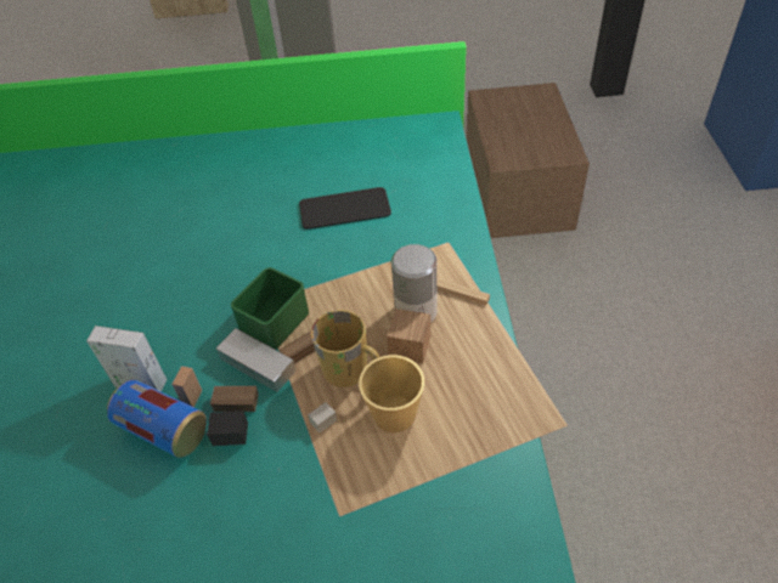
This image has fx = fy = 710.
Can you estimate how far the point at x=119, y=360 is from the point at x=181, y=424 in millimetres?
141 mm
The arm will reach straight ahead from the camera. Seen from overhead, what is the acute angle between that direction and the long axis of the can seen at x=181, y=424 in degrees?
59 deg
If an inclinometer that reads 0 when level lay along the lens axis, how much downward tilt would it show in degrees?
49 deg
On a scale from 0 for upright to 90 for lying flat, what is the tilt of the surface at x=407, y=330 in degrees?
90 deg
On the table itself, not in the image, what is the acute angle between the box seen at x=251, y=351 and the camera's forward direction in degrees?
53 deg
